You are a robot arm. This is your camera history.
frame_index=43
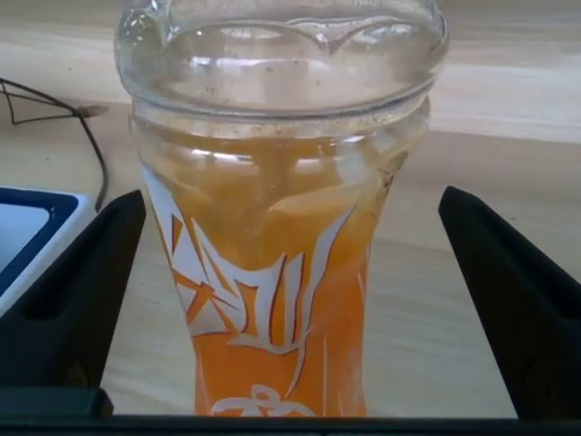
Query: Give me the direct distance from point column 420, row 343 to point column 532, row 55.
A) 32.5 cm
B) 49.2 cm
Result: A) 32.5 cm
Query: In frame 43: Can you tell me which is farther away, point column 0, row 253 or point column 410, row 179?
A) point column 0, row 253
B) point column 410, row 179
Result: B) point column 410, row 179
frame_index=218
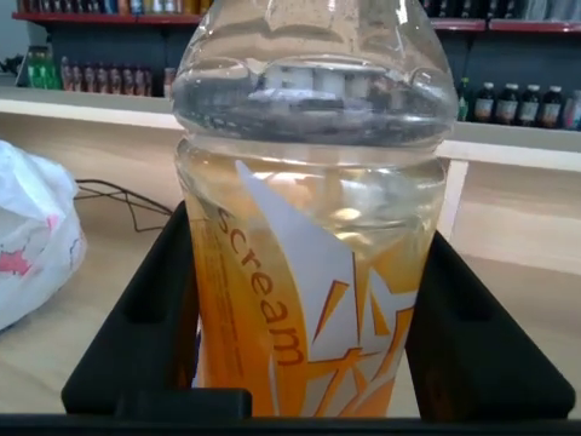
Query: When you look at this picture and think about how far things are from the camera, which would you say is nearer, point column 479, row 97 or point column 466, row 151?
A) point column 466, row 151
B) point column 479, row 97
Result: A) point column 466, row 151
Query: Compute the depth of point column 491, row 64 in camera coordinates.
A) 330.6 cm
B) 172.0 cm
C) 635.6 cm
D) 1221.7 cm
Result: B) 172.0 cm
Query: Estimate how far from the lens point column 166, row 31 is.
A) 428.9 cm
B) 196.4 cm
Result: B) 196.4 cm
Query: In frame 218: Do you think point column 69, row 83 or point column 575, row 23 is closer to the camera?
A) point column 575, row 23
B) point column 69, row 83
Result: A) point column 575, row 23
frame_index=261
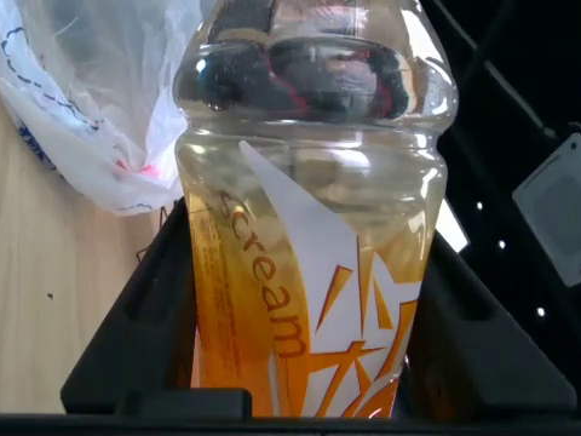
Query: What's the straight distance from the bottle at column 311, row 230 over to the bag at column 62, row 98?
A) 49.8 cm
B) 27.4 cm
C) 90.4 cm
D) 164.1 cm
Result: B) 27.4 cm
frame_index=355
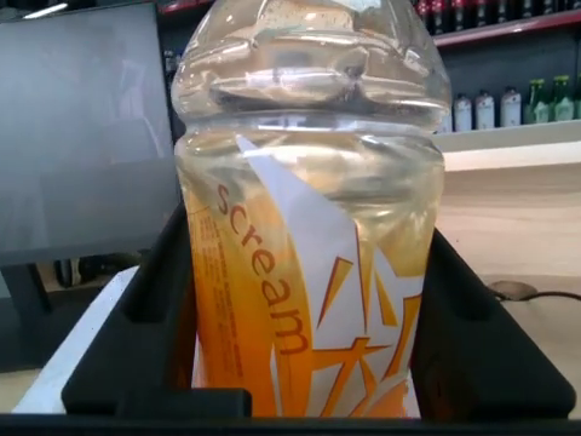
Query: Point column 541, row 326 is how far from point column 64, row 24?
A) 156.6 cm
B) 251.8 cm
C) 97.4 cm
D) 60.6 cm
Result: D) 60.6 cm
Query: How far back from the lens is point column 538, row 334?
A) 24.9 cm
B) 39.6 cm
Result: B) 39.6 cm
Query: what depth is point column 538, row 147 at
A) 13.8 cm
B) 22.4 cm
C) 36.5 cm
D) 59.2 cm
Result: C) 36.5 cm
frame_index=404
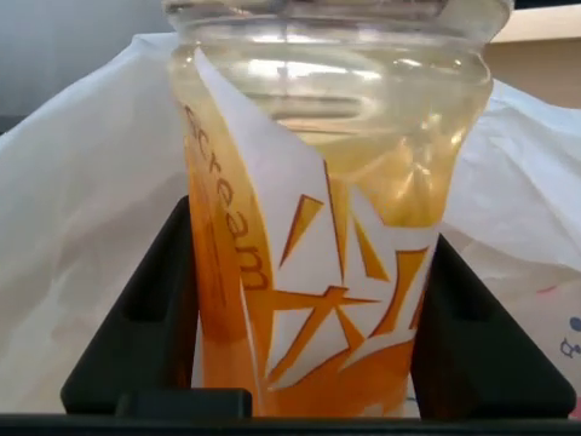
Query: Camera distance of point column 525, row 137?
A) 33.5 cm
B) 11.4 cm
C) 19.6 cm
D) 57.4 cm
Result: C) 19.6 cm
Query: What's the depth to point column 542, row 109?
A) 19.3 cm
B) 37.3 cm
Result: A) 19.3 cm
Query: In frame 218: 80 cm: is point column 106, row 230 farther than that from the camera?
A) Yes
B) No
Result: B) No
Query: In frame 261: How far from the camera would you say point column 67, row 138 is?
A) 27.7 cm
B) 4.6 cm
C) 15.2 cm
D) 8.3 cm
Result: A) 27.7 cm
